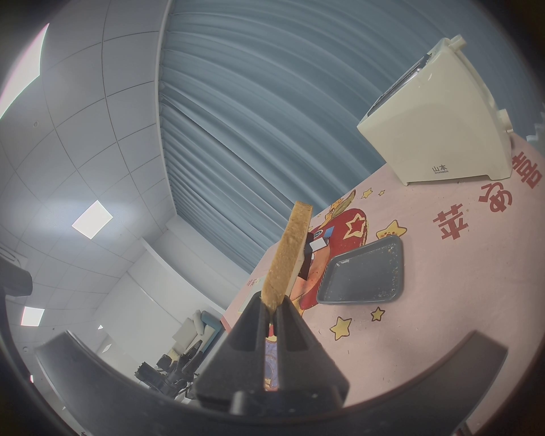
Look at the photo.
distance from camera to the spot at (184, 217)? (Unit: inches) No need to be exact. 141
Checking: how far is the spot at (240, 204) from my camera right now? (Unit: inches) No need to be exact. 71
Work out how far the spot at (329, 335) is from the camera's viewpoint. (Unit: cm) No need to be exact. 18
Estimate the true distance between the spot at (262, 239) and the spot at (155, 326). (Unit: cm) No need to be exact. 364
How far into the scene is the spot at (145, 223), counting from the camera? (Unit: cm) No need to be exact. 266
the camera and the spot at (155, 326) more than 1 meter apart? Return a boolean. True
